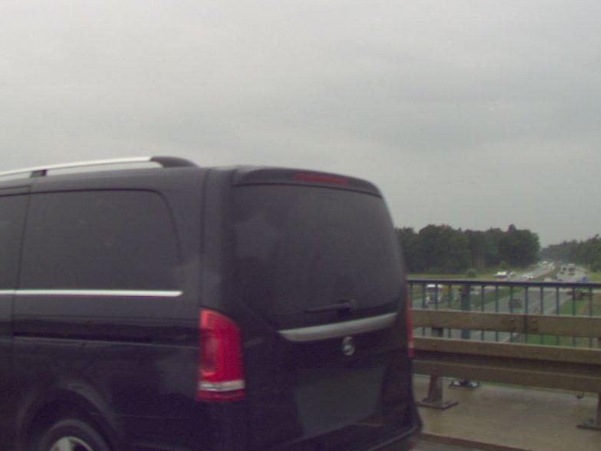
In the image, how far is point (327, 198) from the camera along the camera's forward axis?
9.22 ft

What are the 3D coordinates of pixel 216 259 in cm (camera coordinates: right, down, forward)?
(-33, 13, 300)

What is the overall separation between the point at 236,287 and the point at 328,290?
393 millimetres

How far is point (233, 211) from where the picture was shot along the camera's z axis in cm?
296

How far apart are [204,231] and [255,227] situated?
0.21 m

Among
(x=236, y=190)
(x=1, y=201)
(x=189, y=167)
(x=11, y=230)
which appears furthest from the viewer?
(x=1, y=201)

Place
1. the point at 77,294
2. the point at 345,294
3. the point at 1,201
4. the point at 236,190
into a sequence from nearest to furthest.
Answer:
1. the point at 345,294
2. the point at 236,190
3. the point at 77,294
4. the point at 1,201

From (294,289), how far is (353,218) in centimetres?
33

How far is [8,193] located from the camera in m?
4.07

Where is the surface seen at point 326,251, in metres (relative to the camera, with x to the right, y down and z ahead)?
(0.09, 0.09, 2.77)

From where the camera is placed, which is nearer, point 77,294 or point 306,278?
point 306,278

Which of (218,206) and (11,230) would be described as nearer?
(218,206)

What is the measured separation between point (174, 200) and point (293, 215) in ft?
2.49

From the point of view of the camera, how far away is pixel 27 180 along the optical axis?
3941mm

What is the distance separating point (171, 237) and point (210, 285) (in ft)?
1.35

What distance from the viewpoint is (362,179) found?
9.09 ft

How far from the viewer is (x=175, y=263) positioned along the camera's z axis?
3.06m

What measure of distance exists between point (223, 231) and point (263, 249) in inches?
10.1

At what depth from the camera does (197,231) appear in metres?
2.97

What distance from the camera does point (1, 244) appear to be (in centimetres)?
369

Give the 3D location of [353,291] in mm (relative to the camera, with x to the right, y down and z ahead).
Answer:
(181, 224, 2691)

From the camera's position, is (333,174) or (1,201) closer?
(333,174)

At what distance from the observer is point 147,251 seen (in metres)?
3.18
